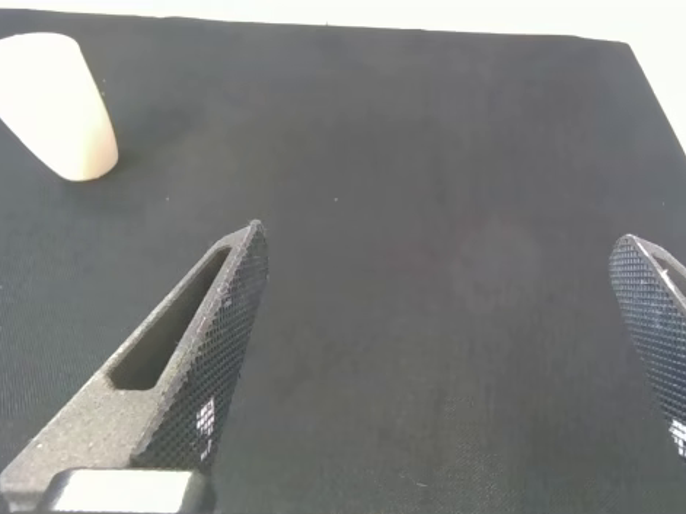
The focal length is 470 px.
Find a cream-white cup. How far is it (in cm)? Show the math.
Position in the image: (28, 74)
Edges: (15, 133), (88, 71)
Size in the image = √((88 − 15)² + (133 − 71)²) = 96 px
Actual size ≈ 7.7 cm
Distance from the camera = focal length × actual size / size in the image = 470 × 7.7 / 96 = 37.7 cm
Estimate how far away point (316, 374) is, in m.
0.324
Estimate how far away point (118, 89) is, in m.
0.504
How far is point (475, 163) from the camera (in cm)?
45.4
